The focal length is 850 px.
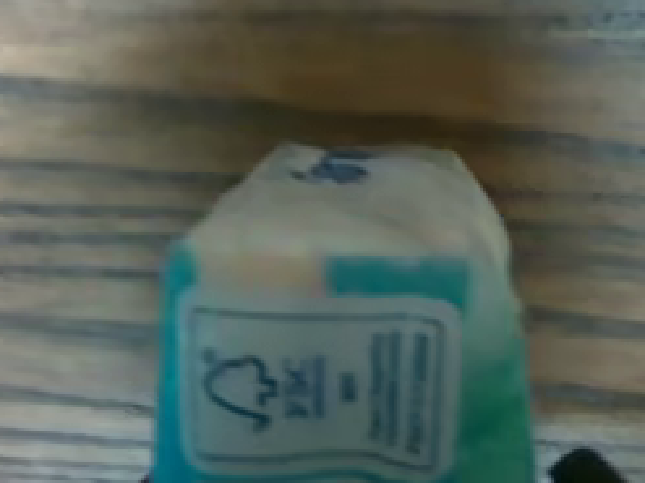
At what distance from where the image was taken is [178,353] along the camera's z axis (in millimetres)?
68

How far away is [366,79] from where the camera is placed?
10.2cm

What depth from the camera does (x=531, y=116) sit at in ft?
0.33

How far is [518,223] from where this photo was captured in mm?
104

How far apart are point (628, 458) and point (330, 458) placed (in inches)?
2.32

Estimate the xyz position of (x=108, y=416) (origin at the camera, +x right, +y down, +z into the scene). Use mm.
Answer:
(-28, 23, 117)

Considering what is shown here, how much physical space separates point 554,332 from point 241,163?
0.04 meters

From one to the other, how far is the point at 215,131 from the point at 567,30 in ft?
0.15

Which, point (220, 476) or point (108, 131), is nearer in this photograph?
point (220, 476)

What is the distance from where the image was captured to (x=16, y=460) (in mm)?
121

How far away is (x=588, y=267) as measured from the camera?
4.09 inches

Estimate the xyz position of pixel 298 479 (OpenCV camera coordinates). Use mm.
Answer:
(-2, 18, 68)

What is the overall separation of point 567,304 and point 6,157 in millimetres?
73

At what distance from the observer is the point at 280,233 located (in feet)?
0.22

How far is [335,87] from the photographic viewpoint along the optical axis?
0.336 feet

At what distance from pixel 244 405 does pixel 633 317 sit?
0.193ft

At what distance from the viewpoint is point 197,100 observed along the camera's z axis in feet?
0.34

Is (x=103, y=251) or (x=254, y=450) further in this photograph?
(x=103, y=251)

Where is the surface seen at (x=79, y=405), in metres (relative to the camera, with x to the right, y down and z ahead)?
(-0.032, 0.021, 0.118)

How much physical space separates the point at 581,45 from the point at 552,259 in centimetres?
2.7
